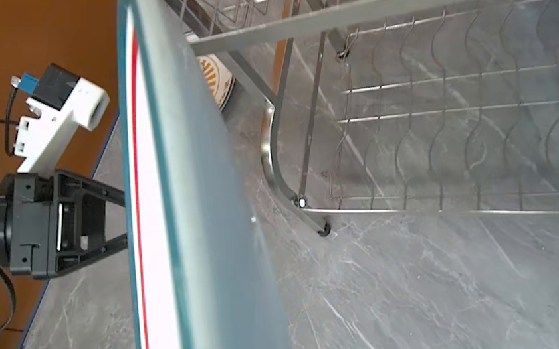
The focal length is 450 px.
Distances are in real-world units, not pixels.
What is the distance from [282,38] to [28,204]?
20.4 cm

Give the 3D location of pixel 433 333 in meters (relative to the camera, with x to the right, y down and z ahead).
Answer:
(0.146, 0.140, 0.429)

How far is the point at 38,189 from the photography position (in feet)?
0.999

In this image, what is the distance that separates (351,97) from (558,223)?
0.263 meters

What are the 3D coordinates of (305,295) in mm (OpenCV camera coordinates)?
(28, 125, 501)

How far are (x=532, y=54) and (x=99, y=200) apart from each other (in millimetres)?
455

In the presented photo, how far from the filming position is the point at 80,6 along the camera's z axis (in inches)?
29.38

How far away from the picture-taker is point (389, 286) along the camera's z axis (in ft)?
1.520

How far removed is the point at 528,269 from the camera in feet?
1.351

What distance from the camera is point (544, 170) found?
0.435 metres

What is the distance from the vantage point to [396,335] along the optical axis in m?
0.444

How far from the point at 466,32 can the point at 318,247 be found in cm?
29.4

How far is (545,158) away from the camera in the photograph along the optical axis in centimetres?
43.8

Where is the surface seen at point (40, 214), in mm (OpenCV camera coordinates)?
(-155, 24, 292)

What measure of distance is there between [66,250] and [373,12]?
236 mm

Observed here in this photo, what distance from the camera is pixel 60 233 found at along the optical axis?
0.955 feet

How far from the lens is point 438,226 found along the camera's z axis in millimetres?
462
